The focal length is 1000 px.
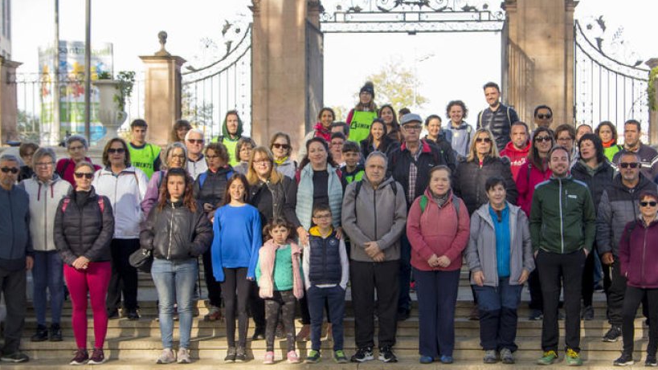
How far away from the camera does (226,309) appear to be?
28.9ft

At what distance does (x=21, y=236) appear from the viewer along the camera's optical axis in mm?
9042

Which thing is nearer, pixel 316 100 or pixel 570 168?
pixel 570 168

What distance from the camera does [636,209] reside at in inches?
342

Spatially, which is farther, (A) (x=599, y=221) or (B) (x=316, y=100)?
(B) (x=316, y=100)

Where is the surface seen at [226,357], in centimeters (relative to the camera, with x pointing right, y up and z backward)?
(-91, -153, -893)

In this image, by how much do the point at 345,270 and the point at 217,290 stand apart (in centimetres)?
155

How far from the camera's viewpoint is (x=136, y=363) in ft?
29.3

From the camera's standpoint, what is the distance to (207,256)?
9336mm

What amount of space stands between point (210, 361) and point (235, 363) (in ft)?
0.97

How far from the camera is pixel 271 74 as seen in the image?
1581 centimetres

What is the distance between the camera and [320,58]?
16.8 metres

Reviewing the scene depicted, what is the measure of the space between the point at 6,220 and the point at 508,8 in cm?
927

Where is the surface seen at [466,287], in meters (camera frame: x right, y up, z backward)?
(1.49, -1.12, -10.81)

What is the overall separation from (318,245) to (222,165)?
1449 millimetres

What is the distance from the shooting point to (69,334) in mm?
9560

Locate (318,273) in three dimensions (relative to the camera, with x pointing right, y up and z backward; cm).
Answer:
(-9, -76, -860)

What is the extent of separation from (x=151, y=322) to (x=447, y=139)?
352 centimetres

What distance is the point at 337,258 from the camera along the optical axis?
8.67 m

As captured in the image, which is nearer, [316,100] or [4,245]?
[4,245]

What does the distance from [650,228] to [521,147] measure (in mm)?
1912
